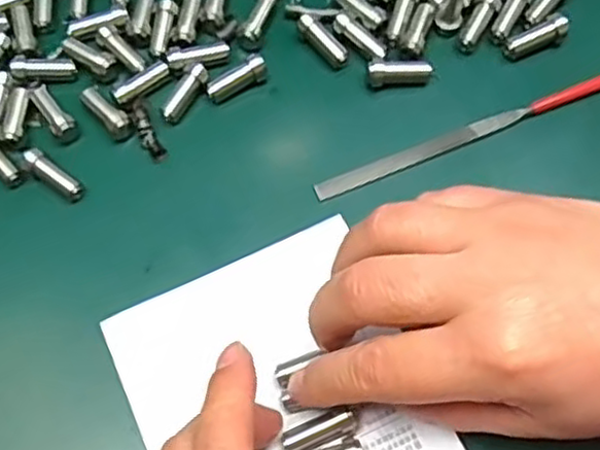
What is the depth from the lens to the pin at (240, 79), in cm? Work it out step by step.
Opposite edges: (209, 98), (265, 62)
Actual size across the view ≈ 2.9 cm
Size in the image = √((265 − 209)² + (98 − 62)²) = 67 px
Focal length ≈ 720 px
Depth = focal length × actual size / size in the image = 720 × 2.9 / 67 = 31.2 cm
